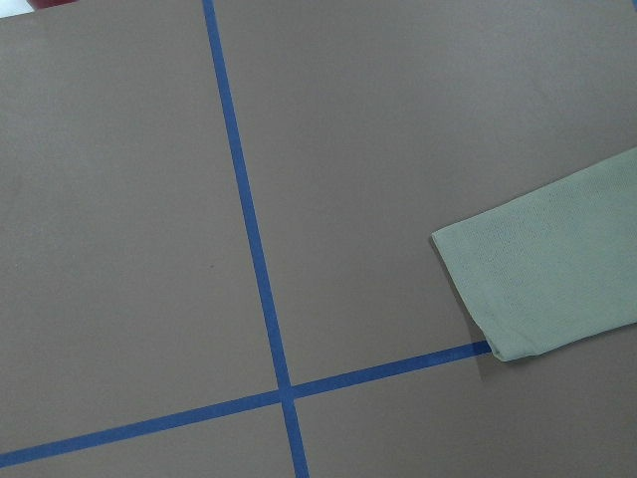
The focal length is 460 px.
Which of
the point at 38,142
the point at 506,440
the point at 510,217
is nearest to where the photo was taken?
the point at 506,440

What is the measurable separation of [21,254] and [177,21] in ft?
0.84

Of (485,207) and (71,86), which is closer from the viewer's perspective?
(485,207)

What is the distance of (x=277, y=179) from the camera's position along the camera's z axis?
0.40 m

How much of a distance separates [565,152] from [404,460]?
0.29 metres

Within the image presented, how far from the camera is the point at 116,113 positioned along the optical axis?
42.1 cm

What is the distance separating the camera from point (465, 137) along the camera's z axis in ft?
1.34

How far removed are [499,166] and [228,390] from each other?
0.967 feet

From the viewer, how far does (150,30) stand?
1.443 feet

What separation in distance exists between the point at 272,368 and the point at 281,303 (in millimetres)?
52

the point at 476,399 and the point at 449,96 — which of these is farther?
the point at 449,96

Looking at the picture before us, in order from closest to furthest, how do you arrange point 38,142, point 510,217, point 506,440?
point 506,440
point 510,217
point 38,142

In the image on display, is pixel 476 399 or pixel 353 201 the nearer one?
pixel 476 399

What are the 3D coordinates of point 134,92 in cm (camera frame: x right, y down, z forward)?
(-16.9, -13.8, 42.6)

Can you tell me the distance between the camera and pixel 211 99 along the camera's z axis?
42.2cm

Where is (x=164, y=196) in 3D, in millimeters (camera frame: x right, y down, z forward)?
(-134, -39, 403)

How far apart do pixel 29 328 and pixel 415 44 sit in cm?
41.9

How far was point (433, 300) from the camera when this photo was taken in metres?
0.38

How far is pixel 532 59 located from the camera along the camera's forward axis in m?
0.42

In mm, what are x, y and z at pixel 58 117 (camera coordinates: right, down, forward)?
(-238, -114, 422)

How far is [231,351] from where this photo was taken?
37.3 cm

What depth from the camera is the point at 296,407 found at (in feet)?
1.19

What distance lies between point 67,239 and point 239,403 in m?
0.20
